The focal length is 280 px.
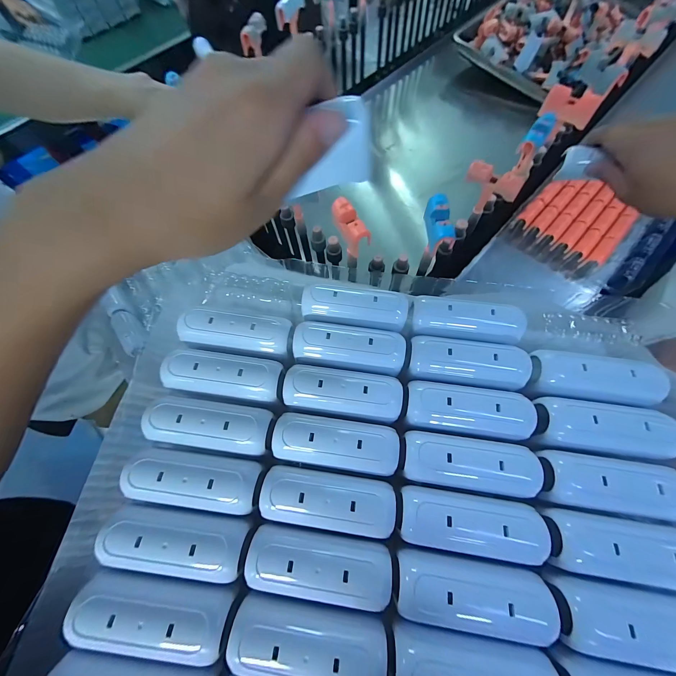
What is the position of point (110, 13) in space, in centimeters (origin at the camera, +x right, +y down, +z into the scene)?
(-105.5, -150.5, 131.8)

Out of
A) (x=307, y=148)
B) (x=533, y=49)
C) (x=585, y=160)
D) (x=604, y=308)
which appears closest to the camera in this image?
(x=307, y=148)

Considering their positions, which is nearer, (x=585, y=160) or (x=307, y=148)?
(x=307, y=148)

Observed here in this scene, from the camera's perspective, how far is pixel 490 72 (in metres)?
0.854

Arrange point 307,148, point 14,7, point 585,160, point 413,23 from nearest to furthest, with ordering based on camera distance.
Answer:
point 307,148 < point 585,160 < point 413,23 < point 14,7

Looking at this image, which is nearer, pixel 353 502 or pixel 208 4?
pixel 353 502

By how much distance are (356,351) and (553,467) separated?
0.132 m

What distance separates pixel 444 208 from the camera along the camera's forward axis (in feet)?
1.230

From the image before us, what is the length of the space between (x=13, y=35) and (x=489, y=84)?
186.3 centimetres

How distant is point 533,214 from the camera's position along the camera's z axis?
2.113 ft

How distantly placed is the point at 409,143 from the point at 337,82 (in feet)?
1.712

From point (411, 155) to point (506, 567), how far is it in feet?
4.811

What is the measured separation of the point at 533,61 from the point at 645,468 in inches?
46.32

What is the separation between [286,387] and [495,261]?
0.620 m

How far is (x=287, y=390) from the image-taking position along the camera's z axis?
18.4cm

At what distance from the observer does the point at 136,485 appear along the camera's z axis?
0.520ft

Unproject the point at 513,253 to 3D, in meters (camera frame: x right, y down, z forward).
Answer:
(0.389, -0.187, 0.632)

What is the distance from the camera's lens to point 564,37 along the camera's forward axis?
80.5 centimetres

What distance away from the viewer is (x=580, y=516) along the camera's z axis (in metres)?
0.159

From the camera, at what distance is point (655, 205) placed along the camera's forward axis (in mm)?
285

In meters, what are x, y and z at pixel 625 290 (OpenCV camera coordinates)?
(0.584, -0.097, 0.579)

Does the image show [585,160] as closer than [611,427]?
No

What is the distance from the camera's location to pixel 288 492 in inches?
6.20
